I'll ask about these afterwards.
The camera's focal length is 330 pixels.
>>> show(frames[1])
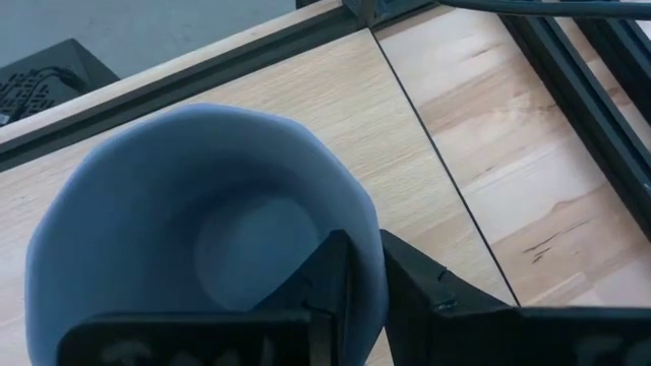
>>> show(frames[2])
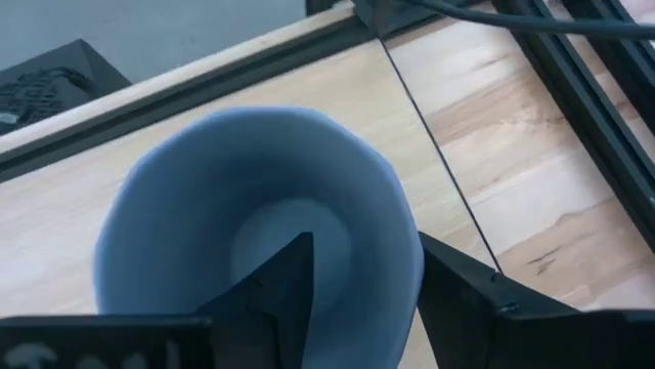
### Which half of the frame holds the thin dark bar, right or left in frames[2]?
Right.

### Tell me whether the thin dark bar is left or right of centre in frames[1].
Right.

